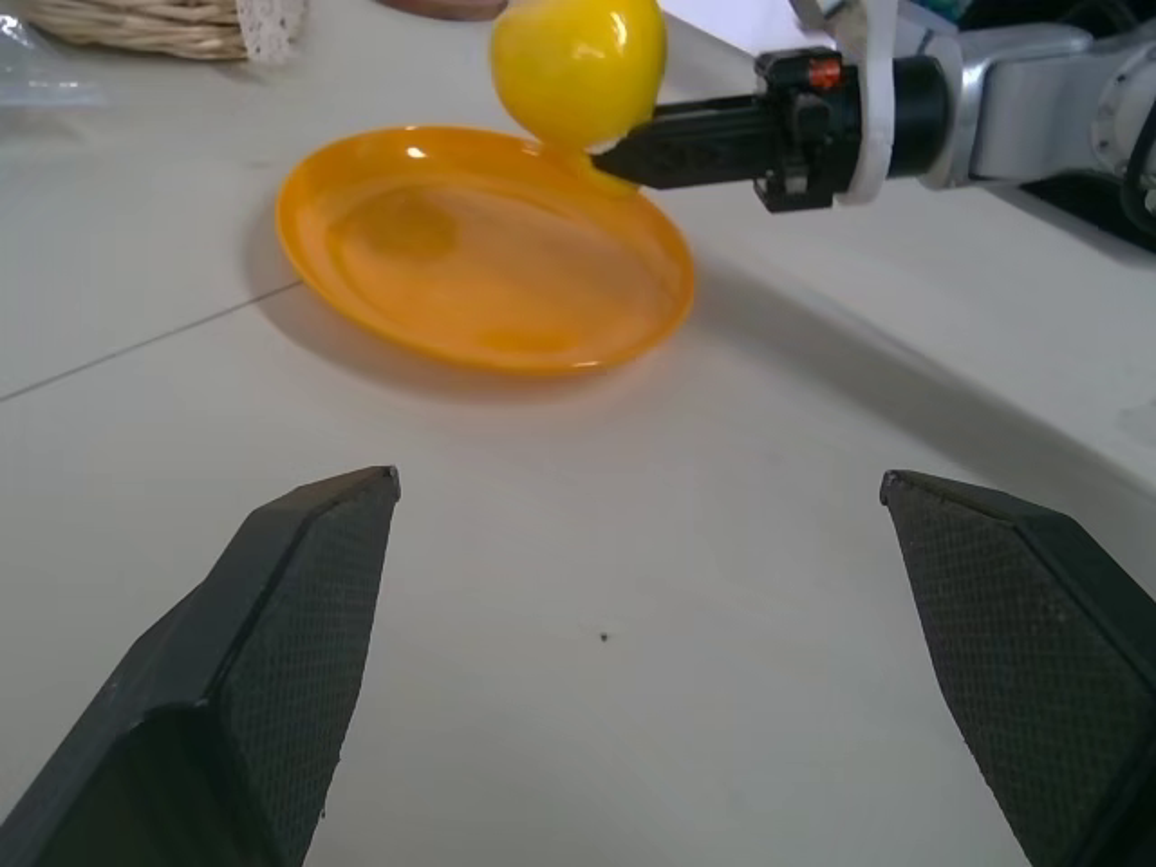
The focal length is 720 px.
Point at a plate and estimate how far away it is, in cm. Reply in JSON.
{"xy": [450, 270], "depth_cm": 33.4}
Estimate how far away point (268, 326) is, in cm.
27.8
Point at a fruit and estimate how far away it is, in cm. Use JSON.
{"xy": [578, 64], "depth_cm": 24.6}
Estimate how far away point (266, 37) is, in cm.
40.0
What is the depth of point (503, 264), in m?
0.348
